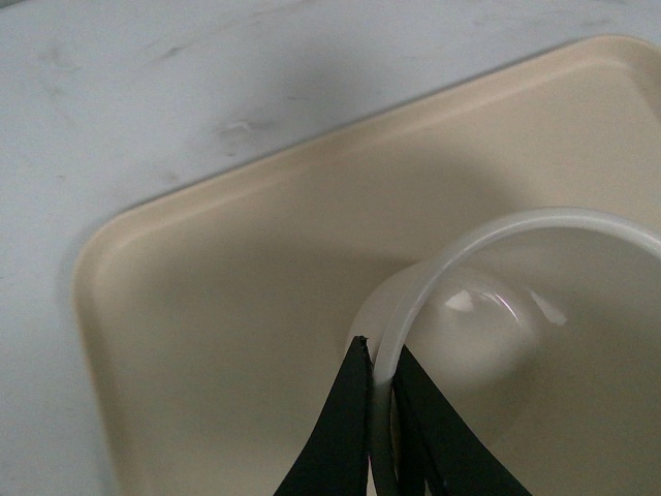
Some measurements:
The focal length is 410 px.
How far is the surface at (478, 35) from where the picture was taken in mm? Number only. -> 214
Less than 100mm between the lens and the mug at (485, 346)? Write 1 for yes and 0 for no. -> 0
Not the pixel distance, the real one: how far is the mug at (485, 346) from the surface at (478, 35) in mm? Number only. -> 161
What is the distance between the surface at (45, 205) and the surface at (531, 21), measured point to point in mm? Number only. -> 264
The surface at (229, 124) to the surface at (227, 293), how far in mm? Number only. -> 86
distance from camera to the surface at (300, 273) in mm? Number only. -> 186
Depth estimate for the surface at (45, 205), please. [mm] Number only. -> 199
